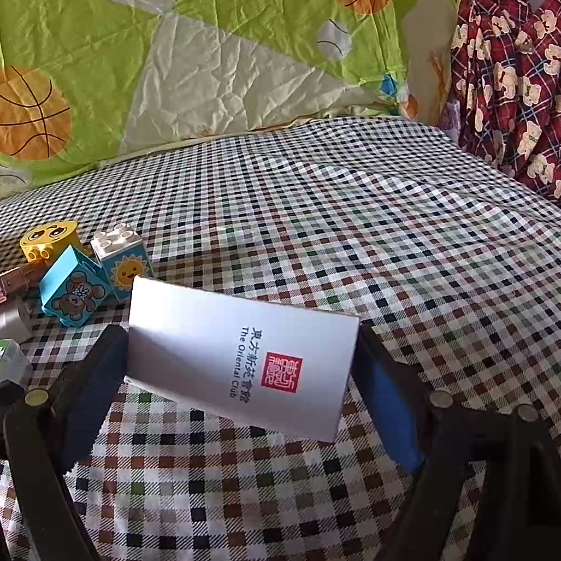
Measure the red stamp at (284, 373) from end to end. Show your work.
Real size ~ 1.1 cm
Opposite edges: (263, 369), (299, 376)
Apparent size = sqrt((299 - 263)**2 + (376 - 369)**2) = 37 px
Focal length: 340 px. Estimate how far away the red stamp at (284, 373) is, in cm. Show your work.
Depth = focal length * real size / apparent size = 340 * 1.1 / 37 = 10.1 cm
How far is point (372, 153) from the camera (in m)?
0.387
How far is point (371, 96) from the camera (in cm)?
48.9
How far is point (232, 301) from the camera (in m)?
0.102
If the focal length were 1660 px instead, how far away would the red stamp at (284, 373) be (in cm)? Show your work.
Depth = focal length * real size / apparent size = 1660 * 1.1 / 37 = 49.4 cm
